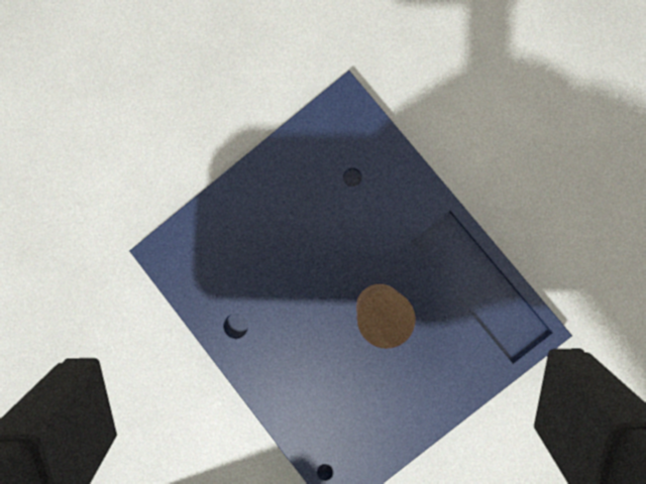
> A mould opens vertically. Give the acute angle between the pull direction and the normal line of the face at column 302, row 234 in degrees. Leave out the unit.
0
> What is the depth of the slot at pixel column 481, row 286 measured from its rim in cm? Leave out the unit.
0.4
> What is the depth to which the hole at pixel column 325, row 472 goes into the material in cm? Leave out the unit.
0.7
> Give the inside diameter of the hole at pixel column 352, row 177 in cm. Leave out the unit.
0.8
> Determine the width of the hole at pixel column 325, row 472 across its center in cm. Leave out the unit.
0.7
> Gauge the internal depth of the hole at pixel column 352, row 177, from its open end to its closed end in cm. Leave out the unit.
0.5
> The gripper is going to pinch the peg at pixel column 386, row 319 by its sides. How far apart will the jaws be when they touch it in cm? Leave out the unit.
1.9
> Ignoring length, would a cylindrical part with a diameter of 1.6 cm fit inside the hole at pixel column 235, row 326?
no
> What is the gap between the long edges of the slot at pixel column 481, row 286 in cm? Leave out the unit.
2.0
